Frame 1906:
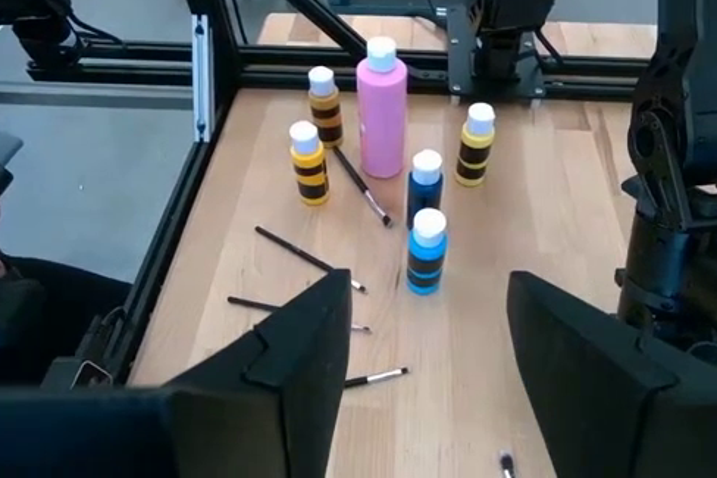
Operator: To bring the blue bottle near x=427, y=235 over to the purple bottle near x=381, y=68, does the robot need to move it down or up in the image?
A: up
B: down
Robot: A
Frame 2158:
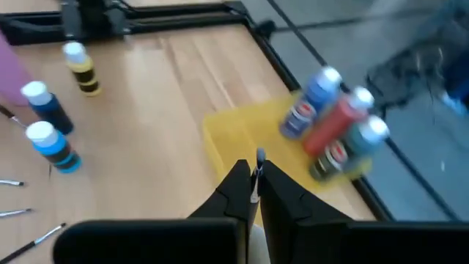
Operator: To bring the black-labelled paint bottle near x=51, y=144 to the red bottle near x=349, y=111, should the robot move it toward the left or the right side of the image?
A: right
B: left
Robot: A
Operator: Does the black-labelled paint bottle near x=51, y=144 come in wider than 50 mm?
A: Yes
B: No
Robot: B
